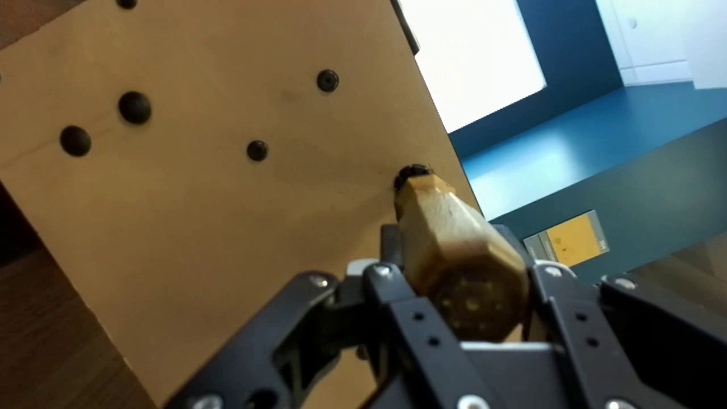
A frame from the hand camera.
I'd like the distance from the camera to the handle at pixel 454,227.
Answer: Roughly 133 millimeters
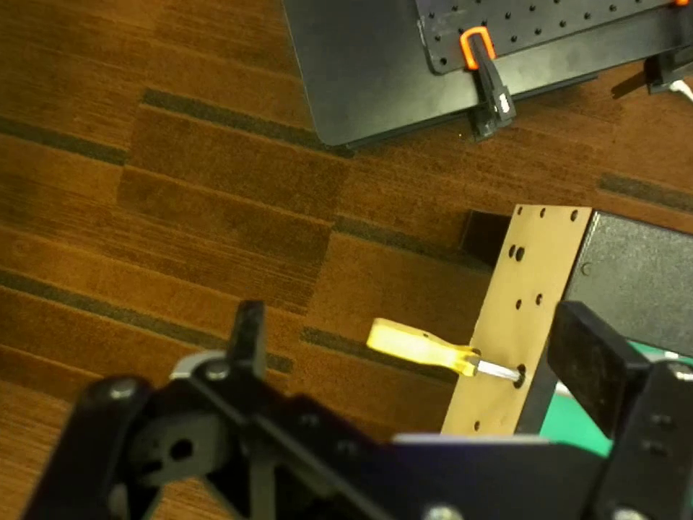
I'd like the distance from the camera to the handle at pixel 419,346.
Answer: Roughly 602 millimeters
